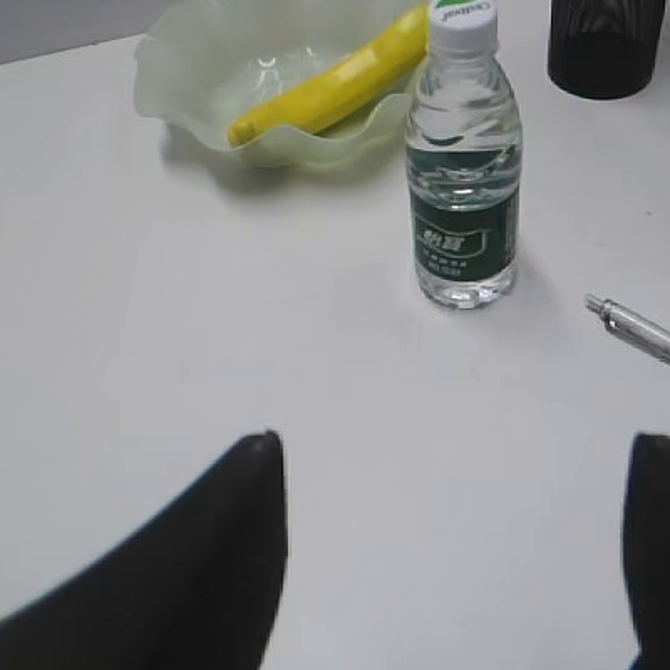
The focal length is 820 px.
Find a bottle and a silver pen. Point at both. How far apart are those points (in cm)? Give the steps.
Bottle: pixel (464, 134), depth ~ 37.3 cm
Silver pen: pixel (622, 322), depth ~ 43.9 cm
Offset across the image ~ 12.4 cm
Depth offset = 43.9 - 37.3 = 6.6 cm
Total distance = sqrt(offset across the image**2 + depth offset**2) = sqrt(12.4**2 + 6.6**2) = 14.0 cm
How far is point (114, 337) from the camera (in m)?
0.454
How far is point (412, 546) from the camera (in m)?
0.366
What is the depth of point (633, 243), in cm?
48.6
